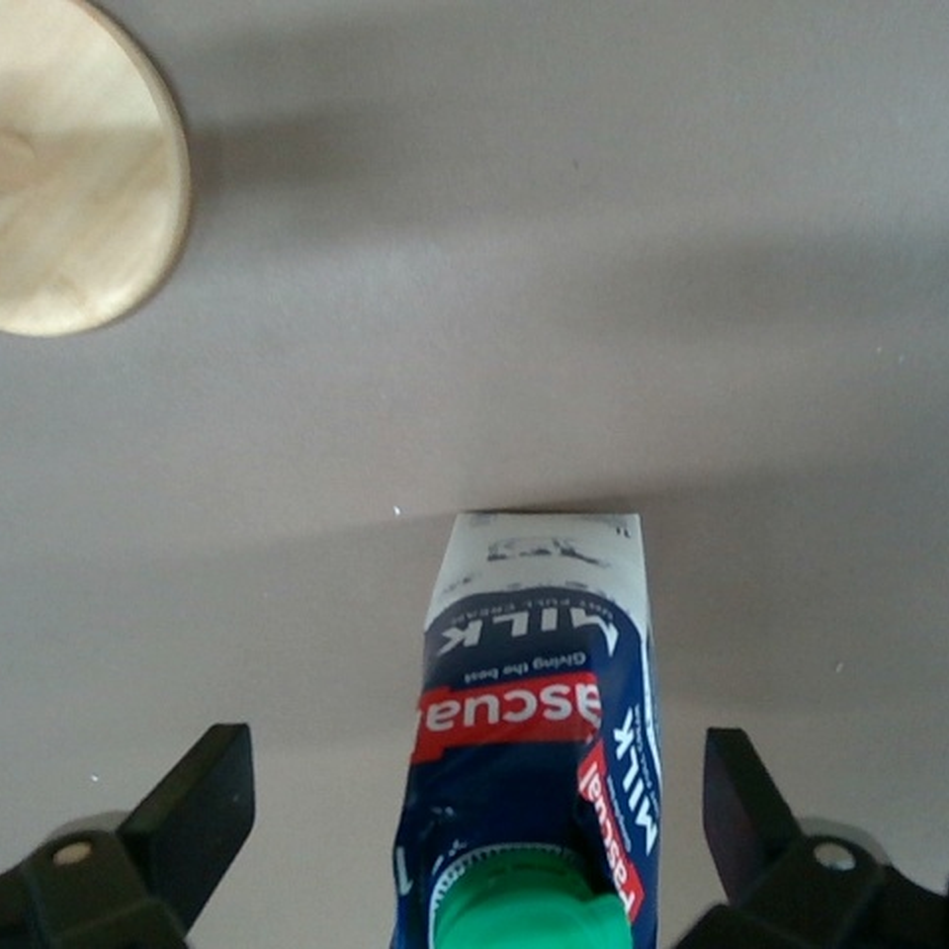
From where the picture was taken, the carton seen at x=530, y=692 is about 6.4 inches away.
For the TCP to aim directly at the carton seen at x=530, y=692, the required in-plane correction is 0.4 inches to the right and 0.7 inches up.
